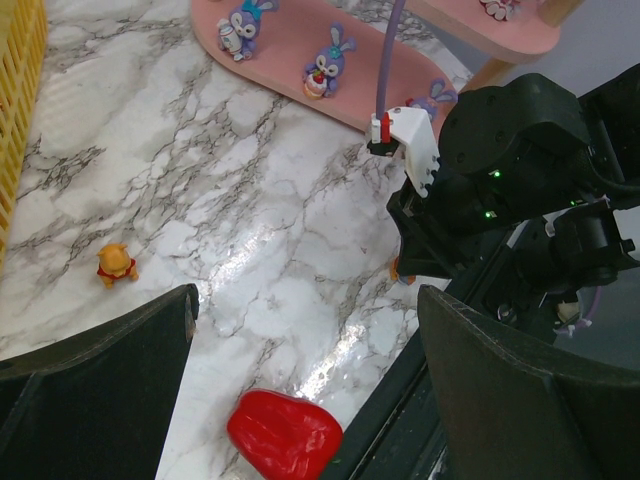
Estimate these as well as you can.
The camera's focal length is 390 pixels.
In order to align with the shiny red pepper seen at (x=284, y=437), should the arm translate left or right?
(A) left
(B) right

A

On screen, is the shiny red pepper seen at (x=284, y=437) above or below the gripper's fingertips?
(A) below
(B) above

A

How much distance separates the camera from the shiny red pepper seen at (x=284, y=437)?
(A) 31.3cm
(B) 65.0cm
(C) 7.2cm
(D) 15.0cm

A

